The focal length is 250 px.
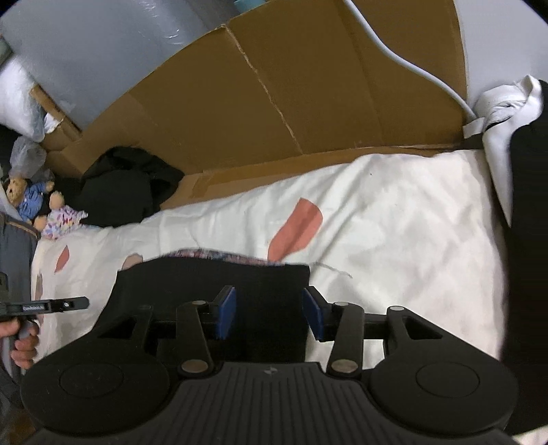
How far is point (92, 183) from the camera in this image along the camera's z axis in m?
0.452

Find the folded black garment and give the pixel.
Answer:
(212, 284)

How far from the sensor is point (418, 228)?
0.201m

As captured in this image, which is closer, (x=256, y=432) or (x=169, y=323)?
(x=256, y=432)

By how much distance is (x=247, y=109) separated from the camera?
31.0cm

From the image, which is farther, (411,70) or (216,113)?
(216,113)

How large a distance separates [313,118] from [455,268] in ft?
0.763

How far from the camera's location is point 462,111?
7.76 inches

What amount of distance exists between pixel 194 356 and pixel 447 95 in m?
0.300

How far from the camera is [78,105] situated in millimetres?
432

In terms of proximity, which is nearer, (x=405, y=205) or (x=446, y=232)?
(x=446, y=232)

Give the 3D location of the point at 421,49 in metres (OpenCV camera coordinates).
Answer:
(0.140, -0.172, 0.161)

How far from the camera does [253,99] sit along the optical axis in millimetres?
292

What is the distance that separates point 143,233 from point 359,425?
447mm

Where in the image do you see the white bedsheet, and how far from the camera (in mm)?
(394, 223), 213 mm

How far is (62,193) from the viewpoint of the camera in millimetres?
629

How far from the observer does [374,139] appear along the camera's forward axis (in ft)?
0.946

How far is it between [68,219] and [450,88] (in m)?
0.934

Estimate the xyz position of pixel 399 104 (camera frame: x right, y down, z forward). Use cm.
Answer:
(14.1, -14.1, 23.0)
